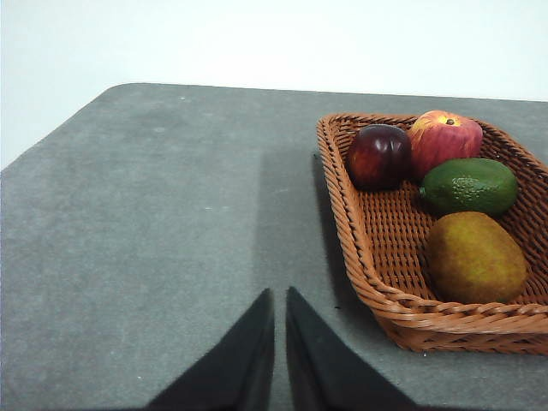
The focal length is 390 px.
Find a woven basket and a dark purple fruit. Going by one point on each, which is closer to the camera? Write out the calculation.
Woven basket: at (377, 295), depth ≈ 20.3 cm
Dark purple fruit: at (378, 156), depth ≈ 36.5 cm
Compare the depths: 20.3 < 36.5
Closer to the camera: woven basket
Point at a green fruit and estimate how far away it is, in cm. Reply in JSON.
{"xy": [469, 186], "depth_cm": 32.7}
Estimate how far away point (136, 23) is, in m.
0.641
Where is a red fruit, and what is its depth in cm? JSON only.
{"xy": [445, 137], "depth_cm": 36.5}
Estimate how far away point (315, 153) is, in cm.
48.8
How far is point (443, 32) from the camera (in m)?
0.662
